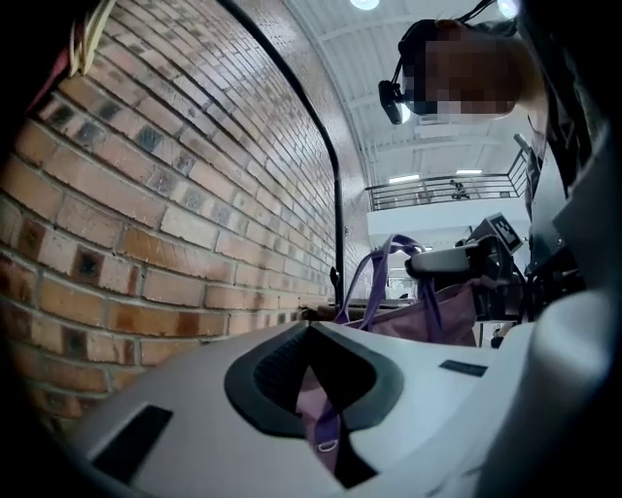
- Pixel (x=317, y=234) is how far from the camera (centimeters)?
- about 77.8 cm
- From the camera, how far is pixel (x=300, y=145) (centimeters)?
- about 68.0 cm
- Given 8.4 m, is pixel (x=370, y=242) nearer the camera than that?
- yes
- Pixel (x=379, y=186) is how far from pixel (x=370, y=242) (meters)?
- about 1.704 m
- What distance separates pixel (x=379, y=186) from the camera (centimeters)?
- about 389.0 cm
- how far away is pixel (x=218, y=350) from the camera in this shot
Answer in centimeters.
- about 6.2 cm
